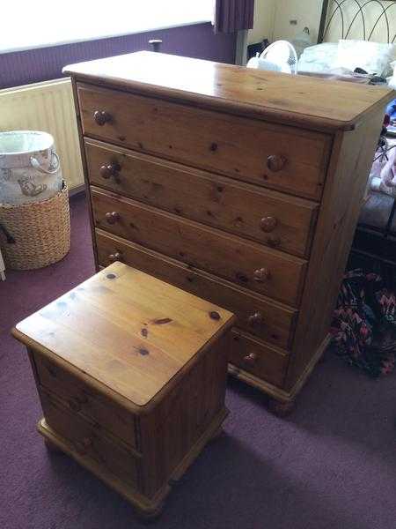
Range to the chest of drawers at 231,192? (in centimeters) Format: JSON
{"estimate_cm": 189.0}

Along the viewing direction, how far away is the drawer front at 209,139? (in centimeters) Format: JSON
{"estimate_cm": 185.2}

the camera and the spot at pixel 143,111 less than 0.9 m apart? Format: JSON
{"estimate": false}

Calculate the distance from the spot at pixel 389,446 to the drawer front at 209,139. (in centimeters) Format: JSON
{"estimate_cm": 109.3}

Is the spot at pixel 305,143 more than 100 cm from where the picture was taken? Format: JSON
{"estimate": true}

